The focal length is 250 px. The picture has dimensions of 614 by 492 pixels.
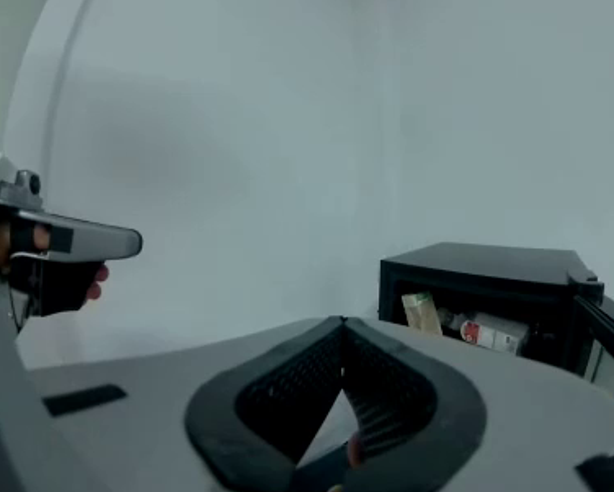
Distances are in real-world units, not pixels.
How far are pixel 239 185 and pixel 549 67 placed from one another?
0.913 m

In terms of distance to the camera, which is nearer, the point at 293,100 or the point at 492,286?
the point at 492,286

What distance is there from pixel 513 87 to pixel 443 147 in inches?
10.94

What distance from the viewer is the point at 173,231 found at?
569 mm

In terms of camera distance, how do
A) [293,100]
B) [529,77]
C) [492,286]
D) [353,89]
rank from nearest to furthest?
[492,286]
[529,77]
[293,100]
[353,89]

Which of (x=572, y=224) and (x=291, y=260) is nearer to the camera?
(x=572, y=224)

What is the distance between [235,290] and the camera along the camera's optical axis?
0.682 m

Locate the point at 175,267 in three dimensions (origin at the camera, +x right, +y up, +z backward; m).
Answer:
(-0.317, -0.058, -0.582)

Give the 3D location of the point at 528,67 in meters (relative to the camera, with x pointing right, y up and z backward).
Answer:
(0.591, 0.465, -0.387)

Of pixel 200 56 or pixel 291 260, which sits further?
pixel 291 260

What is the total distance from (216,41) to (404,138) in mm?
662

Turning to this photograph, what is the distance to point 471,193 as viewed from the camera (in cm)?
60.0

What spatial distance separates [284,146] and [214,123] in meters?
0.217

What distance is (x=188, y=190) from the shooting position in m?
0.575

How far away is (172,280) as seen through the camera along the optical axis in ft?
1.906

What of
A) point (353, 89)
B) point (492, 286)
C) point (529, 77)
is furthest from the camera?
point (353, 89)

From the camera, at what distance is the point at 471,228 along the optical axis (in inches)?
24.31

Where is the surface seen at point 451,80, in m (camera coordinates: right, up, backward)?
(0.443, 0.508, -0.571)

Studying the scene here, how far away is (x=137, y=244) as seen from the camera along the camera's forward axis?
0.660ft

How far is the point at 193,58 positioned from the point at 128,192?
14.64 inches

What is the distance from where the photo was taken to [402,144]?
74.9 cm

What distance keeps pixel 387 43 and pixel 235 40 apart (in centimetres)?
57.3

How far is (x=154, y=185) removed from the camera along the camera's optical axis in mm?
526
